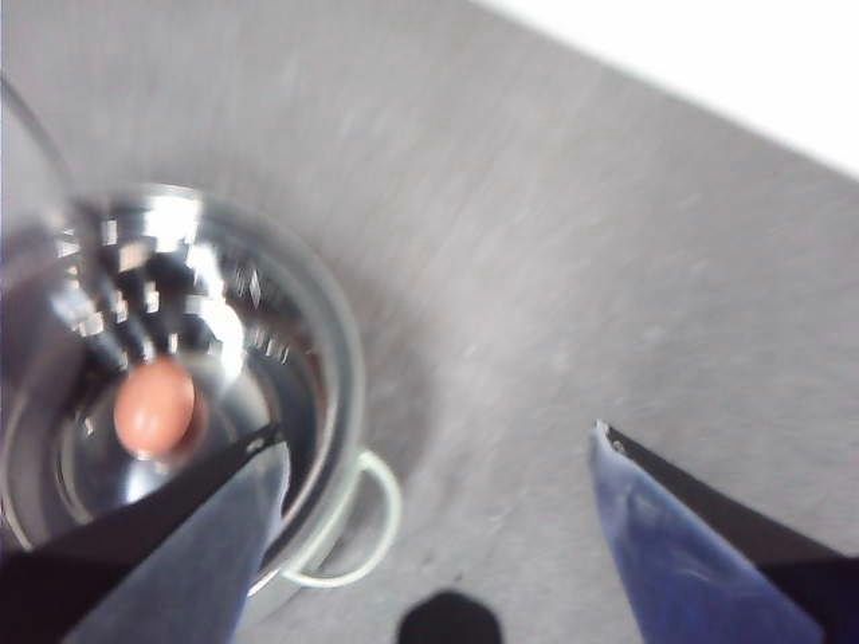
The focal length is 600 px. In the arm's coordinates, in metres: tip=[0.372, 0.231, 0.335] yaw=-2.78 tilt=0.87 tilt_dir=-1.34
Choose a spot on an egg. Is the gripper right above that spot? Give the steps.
Egg: at (155, 407)
Where the gripper would land: (360, 572)
Offset right in the picture ≈ -0.132 m
Offset up in the picture ≈ 0.082 m
Picture right, in the arm's axes = (cos(yaw), sin(yaw)) = (cos(-2.78), sin(-2.78)) = (-0.935, -0.354)
Picture up, in the arm's axes = (-sin(yaw), cos(yaw)) = (0.354, -0.935)
Move = offset right × picture right + offset up × picture up = -0.132 × (-0.935, -0.354) + 0.082 × (0.354, -0.935) = (0.152, -0.030) m
Target = tip + move = (0.372, 0.231) + (0.152, -0.030) = (0.524, 0.201) m
Distance to move = √(0.152² + (-0.030)²) = 0.155 m
Lined up (within 0.02 m)? 0.155 ≥ 0.02, so no
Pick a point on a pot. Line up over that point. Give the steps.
Pot: at (342, 349)
Where the gripper would land: (360, 572)
Offset right in the picture ≈ -0.024 m
Offset up in the picture ≈ 0.098 m
Picture right, in the arm's axes = (cos(yaw), sin(yaw)) = (cos(-2.78), sin(-2.78)) = (-0.935, -0.354)
Picture up, in the arm's axes = (-sin(yaw), cos(yaw)) = (0.354, -0.935)
Move = offset right × picture right + offset up × picture up = -0.024 × (-0.935, -0.354) + 0.098 × (0.354, -0.935) = (0.057, -0.083) m
Target = tip + move = (0.372, 0.231) + (0.057, -0.083) = (0.429, 0.148) m
Distance to move = √(0.057² + (-0.083)²) = 0.101 m
Lined up to begin with (within 0.02 m)? 0.101 ≥ 0.02, so no
